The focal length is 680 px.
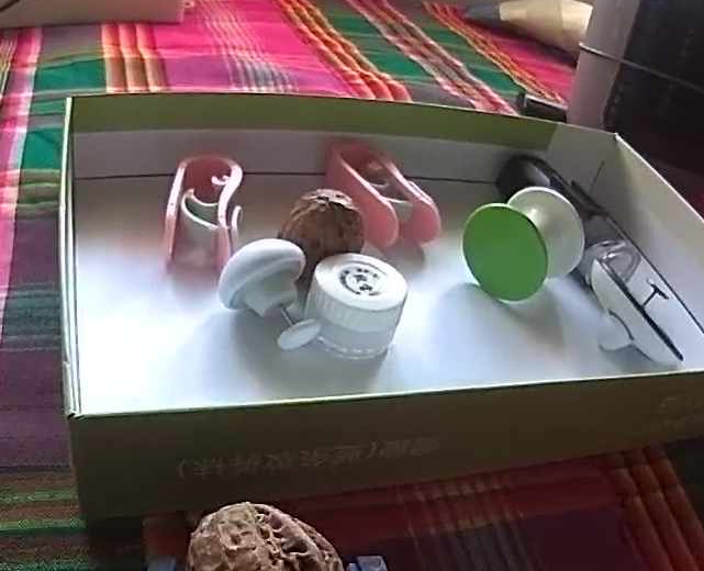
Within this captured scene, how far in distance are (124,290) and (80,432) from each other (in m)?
0.084

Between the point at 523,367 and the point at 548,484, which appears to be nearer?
the point at 548,484

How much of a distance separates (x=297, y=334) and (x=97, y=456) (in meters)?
0.075

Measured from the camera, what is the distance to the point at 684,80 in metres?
0.325

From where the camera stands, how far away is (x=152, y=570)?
0.107 m

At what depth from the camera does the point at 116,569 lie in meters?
0.128

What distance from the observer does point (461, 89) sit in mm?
400

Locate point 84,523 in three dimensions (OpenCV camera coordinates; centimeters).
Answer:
(-5.9, 5.2, 13.4)

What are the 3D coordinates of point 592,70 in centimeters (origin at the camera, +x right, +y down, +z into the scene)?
(13.1, -11.9, 34.0)

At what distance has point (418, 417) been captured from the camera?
14.2 centimetres

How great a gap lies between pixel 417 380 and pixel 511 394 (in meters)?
0.049

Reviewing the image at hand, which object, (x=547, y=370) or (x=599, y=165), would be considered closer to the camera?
(x=547, y=370)

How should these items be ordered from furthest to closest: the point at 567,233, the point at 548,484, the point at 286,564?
the point at 567,233
the point at 548,484
the point at 286,564

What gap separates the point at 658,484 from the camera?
0.186 metres

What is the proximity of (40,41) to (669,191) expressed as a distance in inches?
13.24

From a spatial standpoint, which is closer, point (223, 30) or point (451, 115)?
point (451, 115)

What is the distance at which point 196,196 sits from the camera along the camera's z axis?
0.219 meters

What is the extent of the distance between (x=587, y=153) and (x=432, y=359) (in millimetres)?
160

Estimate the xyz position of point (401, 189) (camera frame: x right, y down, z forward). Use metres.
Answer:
(0.018, -0.035, 0.243)

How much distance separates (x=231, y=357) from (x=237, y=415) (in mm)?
59

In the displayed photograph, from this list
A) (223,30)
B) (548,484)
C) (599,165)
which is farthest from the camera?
(223,30)

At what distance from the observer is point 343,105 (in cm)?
25.1

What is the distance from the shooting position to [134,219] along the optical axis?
8.68 inches
